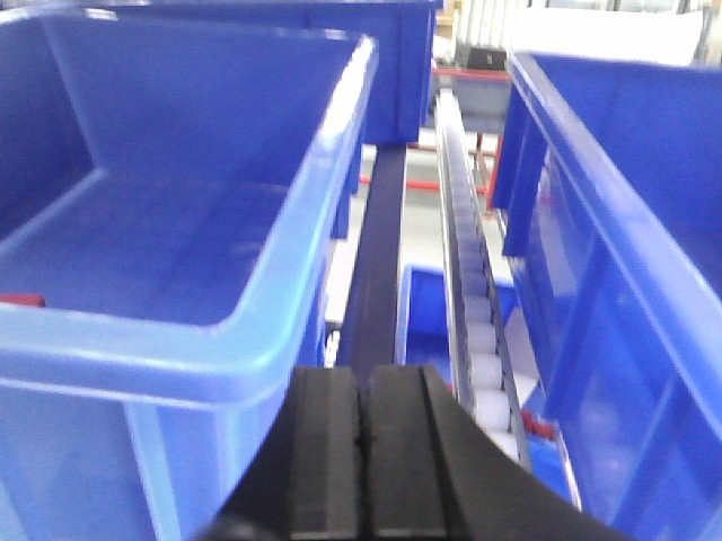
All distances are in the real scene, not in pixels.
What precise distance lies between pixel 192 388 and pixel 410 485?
8.7 cm

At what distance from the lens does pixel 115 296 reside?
17.15 inches

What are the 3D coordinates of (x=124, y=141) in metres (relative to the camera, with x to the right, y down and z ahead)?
(-0.252, -0.119, 0.604)

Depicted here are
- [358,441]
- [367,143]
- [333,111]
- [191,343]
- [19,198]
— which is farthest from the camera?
[367,143]

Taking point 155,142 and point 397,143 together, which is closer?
point 155,142

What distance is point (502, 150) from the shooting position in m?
0.562

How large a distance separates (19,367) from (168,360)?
0.136 ft

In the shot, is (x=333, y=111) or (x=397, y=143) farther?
(x=397, y=143)

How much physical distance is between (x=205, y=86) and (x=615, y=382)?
46.9cm

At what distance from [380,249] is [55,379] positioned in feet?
1.182

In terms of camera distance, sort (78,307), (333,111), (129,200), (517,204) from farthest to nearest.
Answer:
(129,200), (517,204), (78,307), (333,111)

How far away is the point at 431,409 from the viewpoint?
3.70 inches

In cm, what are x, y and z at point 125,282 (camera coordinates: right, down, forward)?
(-18.9, 2.5, 45.4)

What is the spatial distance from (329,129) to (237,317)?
17.4 centimetres

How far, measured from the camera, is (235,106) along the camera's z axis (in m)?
0.576

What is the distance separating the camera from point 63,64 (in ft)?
1.860

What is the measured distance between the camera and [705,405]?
16.6 centimetres

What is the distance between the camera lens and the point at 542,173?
0.436m

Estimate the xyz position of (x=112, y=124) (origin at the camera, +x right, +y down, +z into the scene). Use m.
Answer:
(-0.262, -0.135, 0.595)

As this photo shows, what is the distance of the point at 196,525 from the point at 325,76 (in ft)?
1.480

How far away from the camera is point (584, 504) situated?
0.992 feet

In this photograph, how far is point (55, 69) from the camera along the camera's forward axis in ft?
1.856
